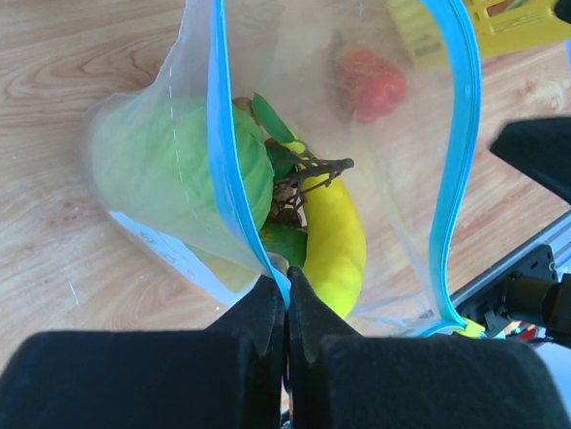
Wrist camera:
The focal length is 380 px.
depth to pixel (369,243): 0.43 metres
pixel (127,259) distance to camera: 0.32 metres
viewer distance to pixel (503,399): 0.03 metres
